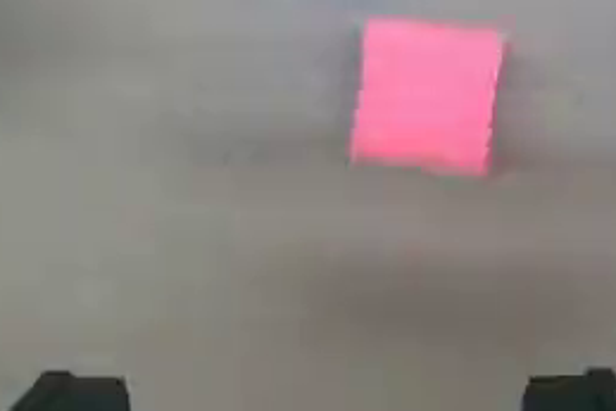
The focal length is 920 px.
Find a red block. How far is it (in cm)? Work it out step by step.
Pixel: (426, 72)
Edge pixels: (359, 87), (494, 103)
Apparent size = √((494 - 359)² + (103 - 87)²) = 136 px
Real size ≈ 6.2 cm
Depth = focal length · real size / apparent size = 920 · 6.2 / 136 = 41.9 cm
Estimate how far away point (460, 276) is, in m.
0.526
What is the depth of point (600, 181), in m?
0.520
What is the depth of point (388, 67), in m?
0.419
